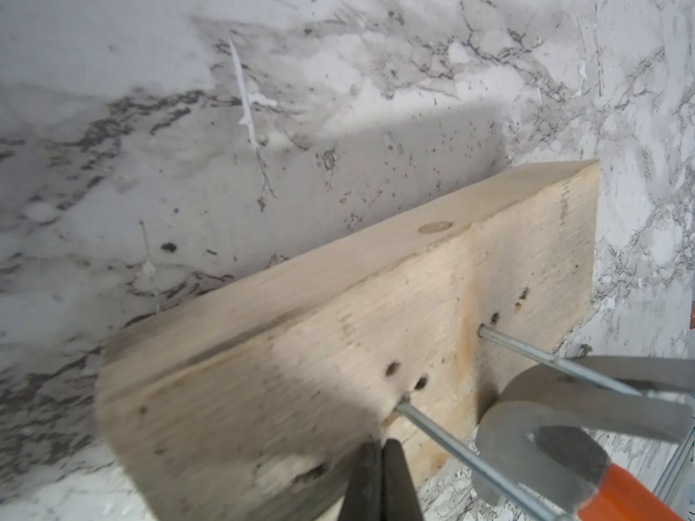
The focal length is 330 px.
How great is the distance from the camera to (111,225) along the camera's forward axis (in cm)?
8.0

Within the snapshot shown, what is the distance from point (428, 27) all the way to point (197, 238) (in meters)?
0.104

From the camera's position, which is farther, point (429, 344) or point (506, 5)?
point (506, 5)

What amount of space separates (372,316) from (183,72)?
0.234 feet

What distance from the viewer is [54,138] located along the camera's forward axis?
7.3cm

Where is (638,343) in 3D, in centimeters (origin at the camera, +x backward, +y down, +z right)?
(-28.4, 7.2, 27.2)

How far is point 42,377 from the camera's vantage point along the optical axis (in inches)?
3.02

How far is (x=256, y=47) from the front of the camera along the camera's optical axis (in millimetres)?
90

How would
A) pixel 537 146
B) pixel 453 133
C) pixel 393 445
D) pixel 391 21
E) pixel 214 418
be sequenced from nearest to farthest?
pixel 214 418, pixel 393 445, pixel 391 21, pixel 453 133, pixel 537 146

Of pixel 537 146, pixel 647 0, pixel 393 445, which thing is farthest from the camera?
pixel 647 0

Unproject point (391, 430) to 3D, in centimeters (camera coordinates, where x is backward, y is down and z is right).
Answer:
(-8.7, 4.3, 1.2)

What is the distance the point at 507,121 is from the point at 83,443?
7.19 inches

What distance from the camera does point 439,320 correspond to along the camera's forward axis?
91 millimetres

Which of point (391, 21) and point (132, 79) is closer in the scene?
point (132, 79)

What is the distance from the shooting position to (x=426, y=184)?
0.417 ft

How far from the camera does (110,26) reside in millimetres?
75

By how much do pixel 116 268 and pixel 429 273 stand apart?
0.076 m

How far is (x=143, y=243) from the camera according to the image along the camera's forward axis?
8.3 cm

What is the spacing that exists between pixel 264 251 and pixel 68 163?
4.5 centimetres

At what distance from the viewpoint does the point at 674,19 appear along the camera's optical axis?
0.753ft

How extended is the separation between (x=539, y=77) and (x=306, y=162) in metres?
0.132

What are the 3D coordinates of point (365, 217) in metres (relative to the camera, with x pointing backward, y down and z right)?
(-0.114, -0.014, 0.007)
